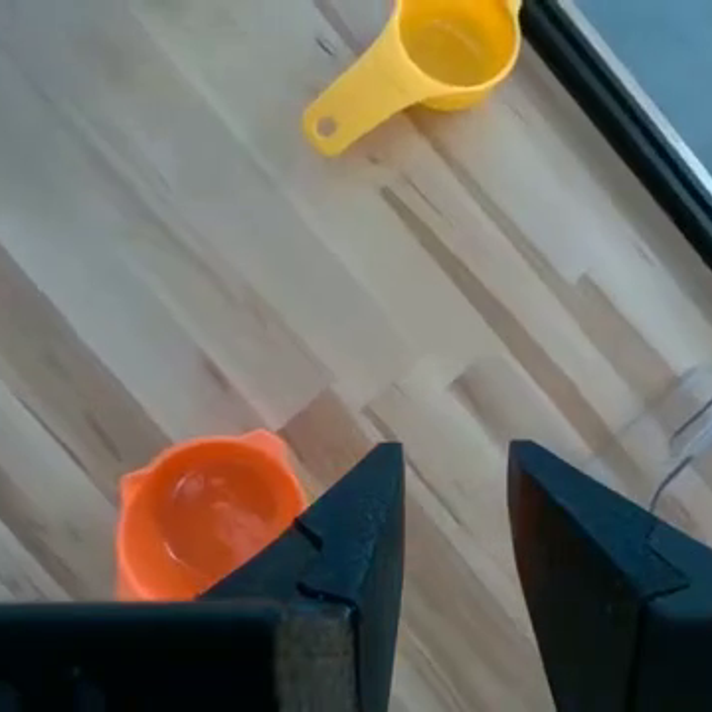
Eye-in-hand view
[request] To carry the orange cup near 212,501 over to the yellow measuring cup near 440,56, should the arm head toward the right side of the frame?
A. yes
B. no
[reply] A. yes
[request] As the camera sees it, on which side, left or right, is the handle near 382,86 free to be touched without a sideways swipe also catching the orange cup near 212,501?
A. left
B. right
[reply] B. right
